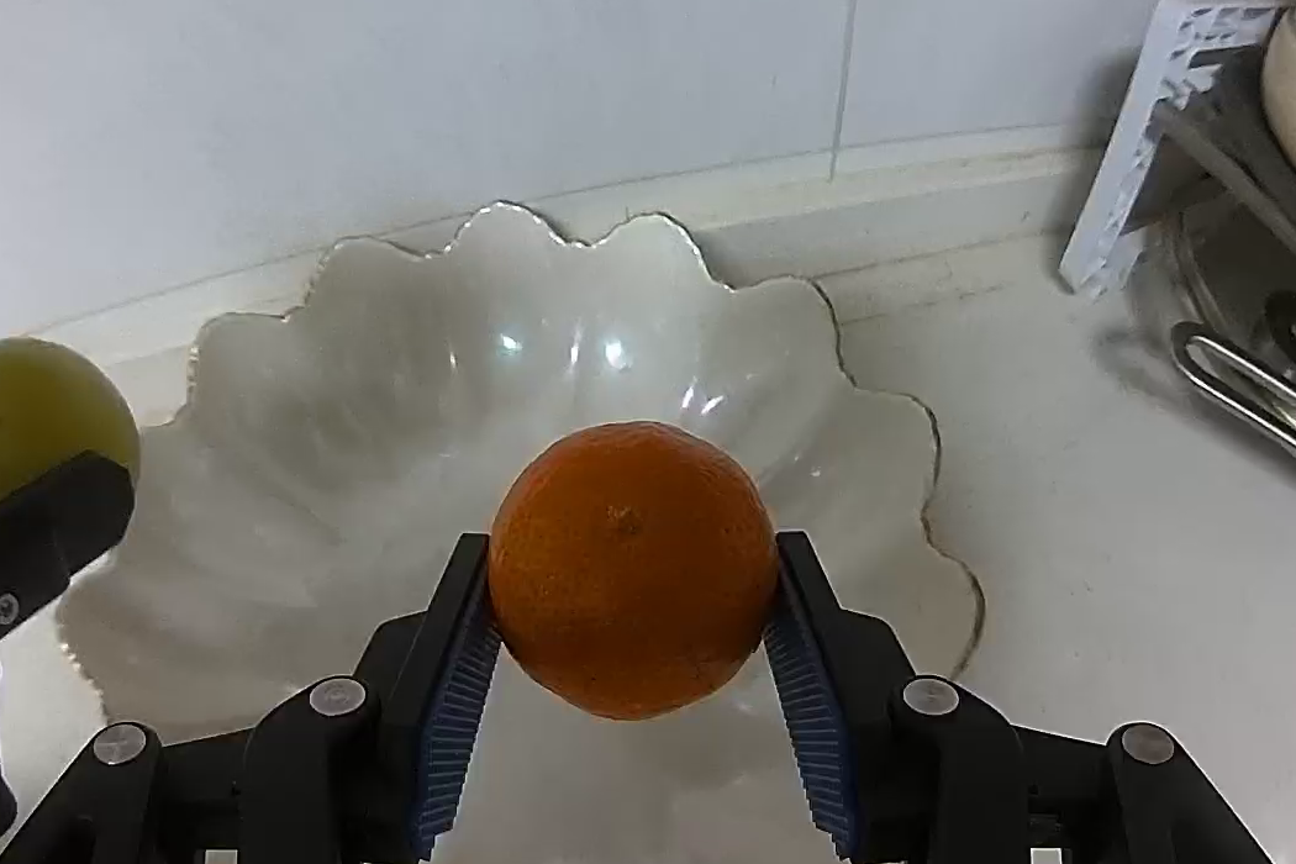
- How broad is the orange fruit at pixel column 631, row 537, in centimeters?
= 4.0
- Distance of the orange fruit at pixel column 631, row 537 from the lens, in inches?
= 3.9
